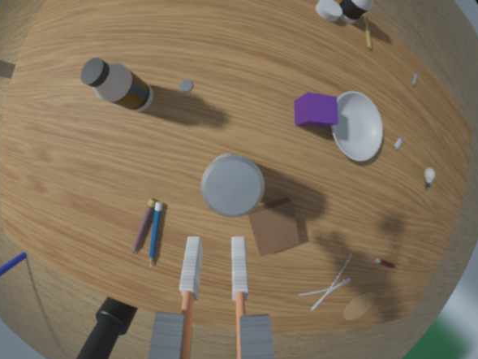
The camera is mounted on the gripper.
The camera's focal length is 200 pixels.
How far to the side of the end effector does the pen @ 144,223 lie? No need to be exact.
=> Left by 13 cm
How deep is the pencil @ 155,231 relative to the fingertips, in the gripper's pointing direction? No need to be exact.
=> Around 12 cm
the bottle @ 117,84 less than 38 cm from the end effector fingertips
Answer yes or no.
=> Yes
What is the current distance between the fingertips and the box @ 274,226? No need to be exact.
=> Around 17 cm
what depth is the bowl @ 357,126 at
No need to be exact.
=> Around 27 cm
